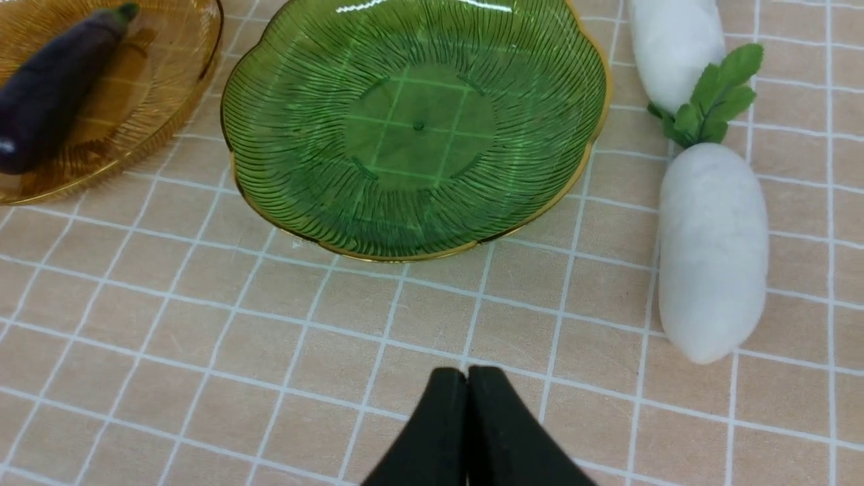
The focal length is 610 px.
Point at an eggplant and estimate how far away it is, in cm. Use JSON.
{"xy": [43, 93], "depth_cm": 39.8}
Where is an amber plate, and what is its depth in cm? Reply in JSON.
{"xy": [151, 85], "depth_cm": 43.0}
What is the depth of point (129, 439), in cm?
35.1
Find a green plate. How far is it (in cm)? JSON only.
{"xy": [415, 109], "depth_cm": 41.4}
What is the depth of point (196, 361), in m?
0.365
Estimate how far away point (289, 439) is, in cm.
34.6
